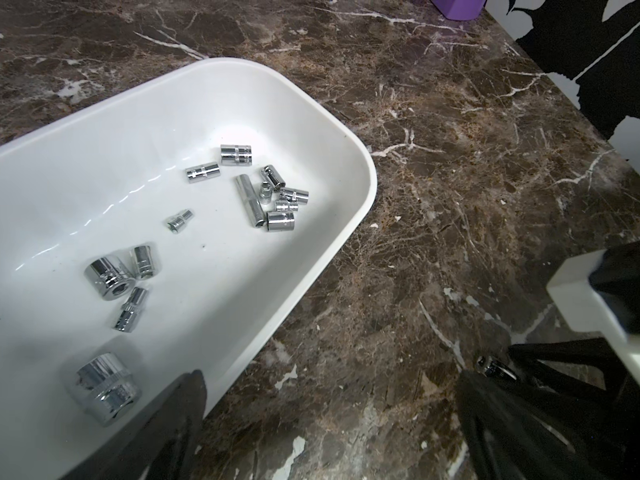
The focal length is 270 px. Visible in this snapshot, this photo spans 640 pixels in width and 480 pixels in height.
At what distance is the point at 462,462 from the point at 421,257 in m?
0.148

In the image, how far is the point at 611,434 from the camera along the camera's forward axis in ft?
0.402

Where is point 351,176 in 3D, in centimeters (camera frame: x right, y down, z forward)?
(2.5, -4.8, 21.3)

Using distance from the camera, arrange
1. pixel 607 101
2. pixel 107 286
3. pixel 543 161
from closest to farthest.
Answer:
pixel 107 286
pixel 543 161
pixel 607 101

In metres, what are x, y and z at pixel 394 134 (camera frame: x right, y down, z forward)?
(0.089, -0.119, 0.315)

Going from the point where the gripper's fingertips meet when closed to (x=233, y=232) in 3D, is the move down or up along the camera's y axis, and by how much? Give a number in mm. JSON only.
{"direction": "up", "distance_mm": 54}

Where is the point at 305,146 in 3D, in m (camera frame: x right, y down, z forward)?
(-0.012, -0.076, 0.232)

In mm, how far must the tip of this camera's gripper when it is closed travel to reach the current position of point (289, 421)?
108

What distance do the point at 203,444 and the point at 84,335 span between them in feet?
0.314

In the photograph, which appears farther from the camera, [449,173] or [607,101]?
[607,101]

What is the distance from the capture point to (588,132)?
16.64 inches

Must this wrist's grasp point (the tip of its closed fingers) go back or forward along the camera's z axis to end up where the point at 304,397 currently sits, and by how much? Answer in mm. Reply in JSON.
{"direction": "forward", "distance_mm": 91}

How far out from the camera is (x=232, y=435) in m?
0.172

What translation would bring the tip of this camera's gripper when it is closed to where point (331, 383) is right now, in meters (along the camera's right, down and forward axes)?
(0.003, 0.048, 0.098)

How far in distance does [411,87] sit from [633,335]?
1.143 feet

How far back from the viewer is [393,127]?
321 millimetres

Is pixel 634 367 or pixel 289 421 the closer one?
pixel 634 367

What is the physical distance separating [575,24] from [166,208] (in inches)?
29.63

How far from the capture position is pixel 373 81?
34.9 cm

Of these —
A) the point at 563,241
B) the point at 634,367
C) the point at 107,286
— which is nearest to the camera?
the point at 634,367

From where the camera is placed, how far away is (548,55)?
1.718 feet

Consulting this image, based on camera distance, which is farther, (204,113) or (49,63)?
(49,63)

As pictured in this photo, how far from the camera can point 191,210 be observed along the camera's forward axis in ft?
0.719

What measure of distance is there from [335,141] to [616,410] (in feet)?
0.720

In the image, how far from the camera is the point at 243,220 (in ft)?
0.739

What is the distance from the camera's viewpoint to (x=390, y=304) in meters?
0.228

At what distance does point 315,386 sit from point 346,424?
0.102 feet
